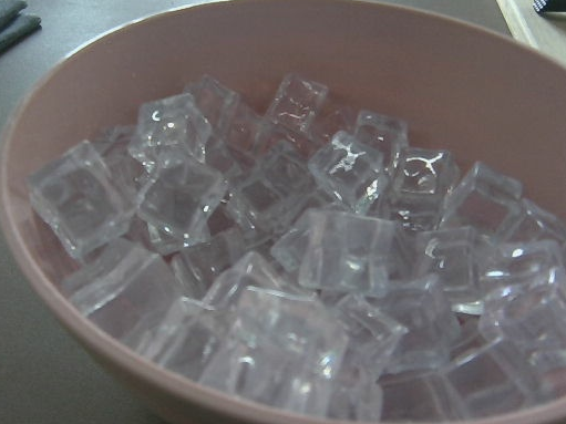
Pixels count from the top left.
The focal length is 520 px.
Which one is farther, camera-wise: the surface at (79,369) or the surface at (142,256)?

The surface at (79,369).

Which one is farther, camera-wise: the surface at (230,348) or the surface at (438,35)?

The surface at (438,35).

Which one is farther, camera-wise: the surface at (161,335) or the surface at (85,61)?

The surface at (85,61).

